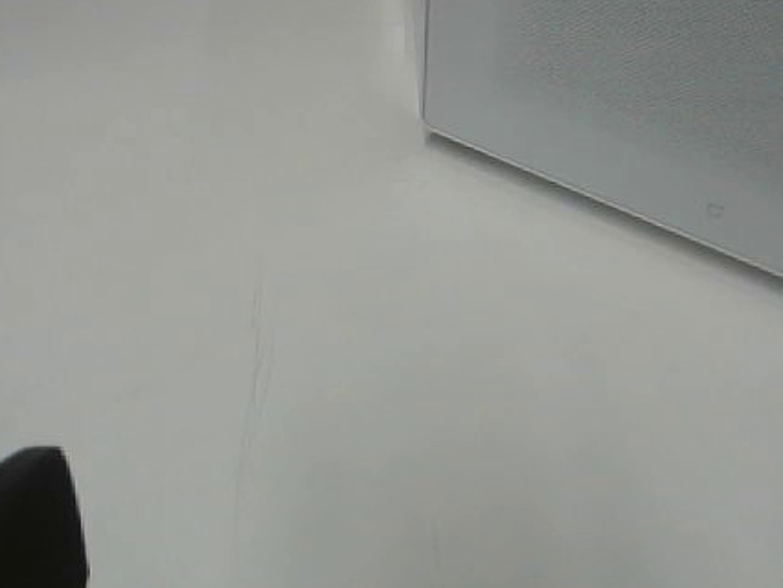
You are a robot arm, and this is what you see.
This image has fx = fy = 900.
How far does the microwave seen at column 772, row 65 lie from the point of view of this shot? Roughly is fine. Around 36 centimetres.
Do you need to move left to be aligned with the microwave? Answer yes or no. no
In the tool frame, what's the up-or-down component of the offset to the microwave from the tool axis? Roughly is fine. Looks like 2 centimetres up.
